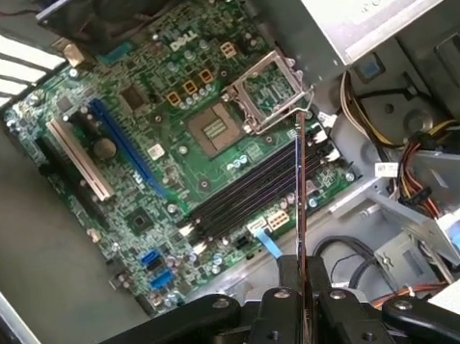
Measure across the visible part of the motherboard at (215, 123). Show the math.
Physical size ~ 24.8 cm
Edges: (76, 216), (294, 71)
Size in pixels = sqrt((294 - 76)**2 + (216 - 71)**2) = 262 px
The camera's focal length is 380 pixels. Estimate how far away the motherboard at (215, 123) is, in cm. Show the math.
Distance from the camera = focal length * physical size / size in pixels = 380 * 24.8 / 262 = 36.0 cm
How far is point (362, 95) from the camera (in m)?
0.369
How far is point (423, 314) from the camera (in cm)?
10.4
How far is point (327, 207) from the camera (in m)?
0.380
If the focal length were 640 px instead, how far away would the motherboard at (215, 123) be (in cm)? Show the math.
Distance from the camera = focal length * physical size / size in pixels = 640 * 24.8 / 262 = 60.6 cm
